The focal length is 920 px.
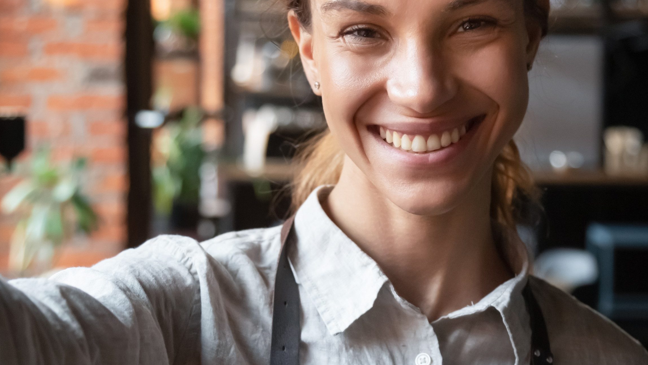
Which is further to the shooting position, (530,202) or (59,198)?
(59,198)

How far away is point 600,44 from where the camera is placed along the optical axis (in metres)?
6.28

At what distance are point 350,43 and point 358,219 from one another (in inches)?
9.3

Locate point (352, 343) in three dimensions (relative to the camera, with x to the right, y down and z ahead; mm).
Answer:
(32, 177, 1016)

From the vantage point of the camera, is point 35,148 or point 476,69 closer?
point 476,69

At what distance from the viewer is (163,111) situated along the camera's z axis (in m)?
4.26

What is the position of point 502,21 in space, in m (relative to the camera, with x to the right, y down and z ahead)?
(0.19, -0.17, 0.99)

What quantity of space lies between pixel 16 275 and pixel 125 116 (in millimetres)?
721

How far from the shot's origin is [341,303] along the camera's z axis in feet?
3.39

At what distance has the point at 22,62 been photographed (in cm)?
342

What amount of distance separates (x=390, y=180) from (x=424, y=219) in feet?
0.37

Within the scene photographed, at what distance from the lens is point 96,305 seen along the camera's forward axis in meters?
0.78

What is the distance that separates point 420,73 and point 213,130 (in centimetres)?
609

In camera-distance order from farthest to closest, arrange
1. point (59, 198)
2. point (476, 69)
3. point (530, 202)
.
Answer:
point (59, 198) → point (530, 202) → point (476, 69)

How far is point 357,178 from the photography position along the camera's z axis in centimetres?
112

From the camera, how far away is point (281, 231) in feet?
3.70

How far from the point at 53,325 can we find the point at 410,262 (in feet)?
1.65

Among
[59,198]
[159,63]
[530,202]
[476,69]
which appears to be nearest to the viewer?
[476,69]

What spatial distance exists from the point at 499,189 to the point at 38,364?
0.83m

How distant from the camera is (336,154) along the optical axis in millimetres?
1309

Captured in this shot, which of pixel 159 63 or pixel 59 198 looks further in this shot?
pixel 159 63

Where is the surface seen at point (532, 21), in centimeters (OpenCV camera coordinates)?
(26, -20, 113)

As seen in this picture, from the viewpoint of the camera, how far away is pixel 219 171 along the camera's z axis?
18.9 ft
